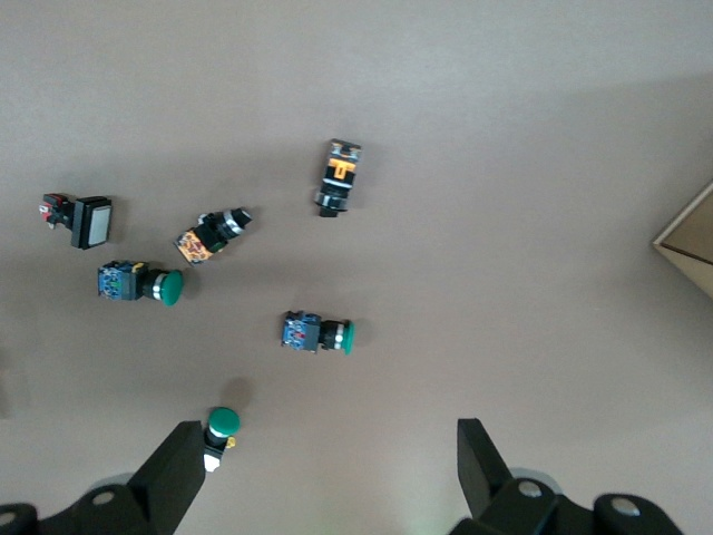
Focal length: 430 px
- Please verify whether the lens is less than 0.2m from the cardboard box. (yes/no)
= no
